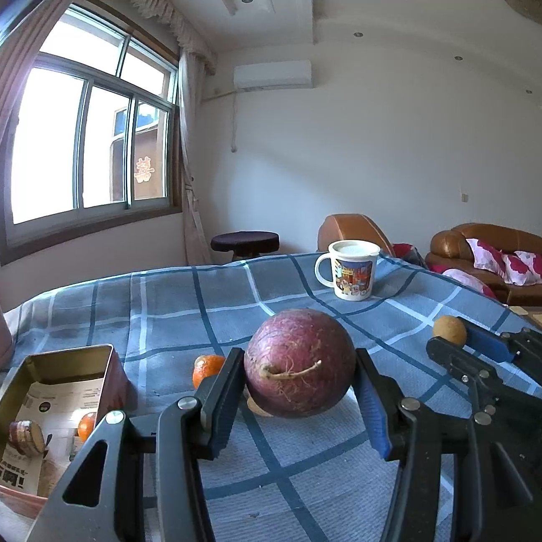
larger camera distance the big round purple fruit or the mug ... the mug
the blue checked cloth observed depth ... 15 cm
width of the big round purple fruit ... 4 cm
